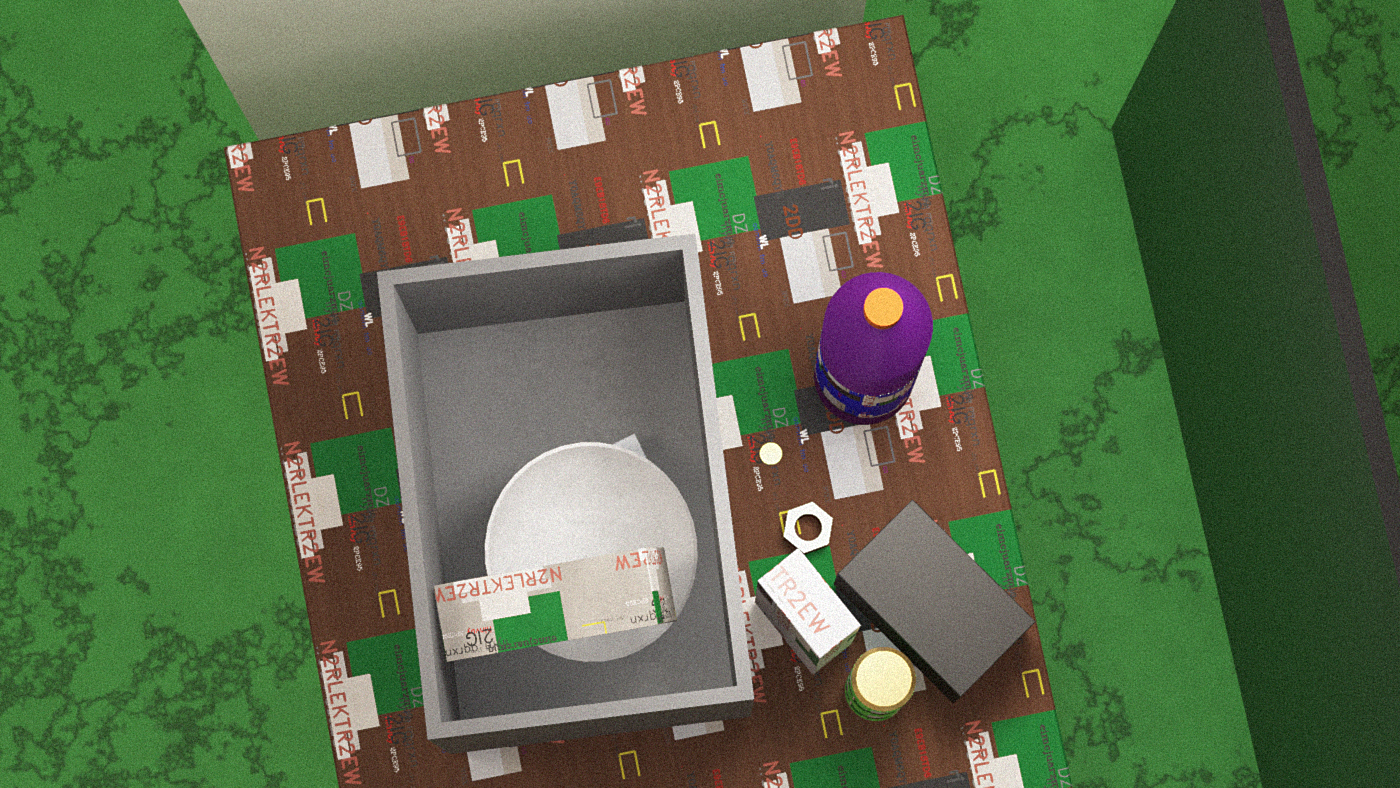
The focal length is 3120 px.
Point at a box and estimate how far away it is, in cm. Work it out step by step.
Pixel: (555, 603)
Opposite edges: (440, 623), (669, 582)
Apparent size = sqrt((669 - 440)^2 + (623 - 582)^2) = 233 px
Actual size ≈ 18.8 cm
Depth = focal length * actual size / apparent size = 3120 * 18.8 / 233 = 251.7 cm
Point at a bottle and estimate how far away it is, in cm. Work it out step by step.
Pixel: (872, 347)
Opposite edges: (821, 331), (921, 365)
Apparent size = sqrt((921 - 821)^2 + (365 - 331)^2) = 106 px
Actual size ≈ 8.4 cm
Depth = focal length * actual size / apparent size = 3120 * 8.4 / 106 = 247.2 cm
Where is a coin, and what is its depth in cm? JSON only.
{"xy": [770, 453], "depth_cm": 272.3}
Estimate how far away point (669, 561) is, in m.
2.681
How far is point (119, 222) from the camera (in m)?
3.435
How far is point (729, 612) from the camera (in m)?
2.481
